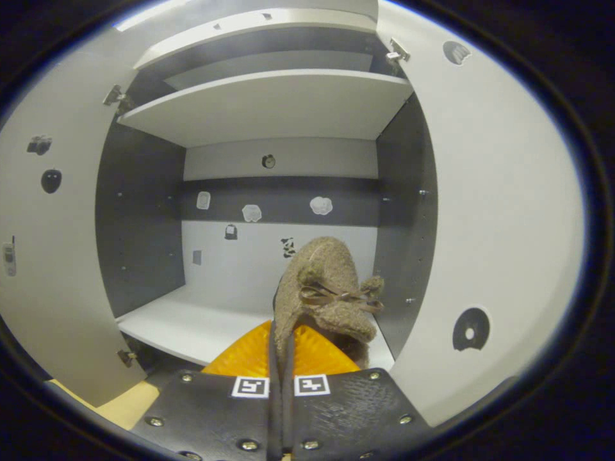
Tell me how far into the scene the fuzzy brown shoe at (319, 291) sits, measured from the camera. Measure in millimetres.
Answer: around 130 millimetres
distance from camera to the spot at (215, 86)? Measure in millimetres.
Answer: around 196 millimetres
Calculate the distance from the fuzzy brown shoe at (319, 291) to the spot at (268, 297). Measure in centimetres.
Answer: around 37.4 centimetres
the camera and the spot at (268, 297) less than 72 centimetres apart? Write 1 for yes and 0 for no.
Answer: 1
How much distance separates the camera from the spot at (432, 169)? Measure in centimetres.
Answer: around 20.5 centimetres
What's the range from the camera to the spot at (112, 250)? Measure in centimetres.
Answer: around 23.7 centimetres
